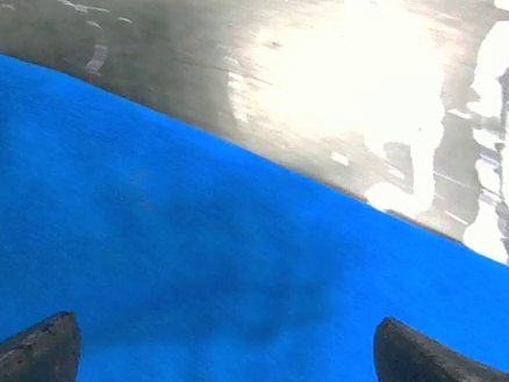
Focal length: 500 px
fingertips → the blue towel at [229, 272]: 1.2 inches
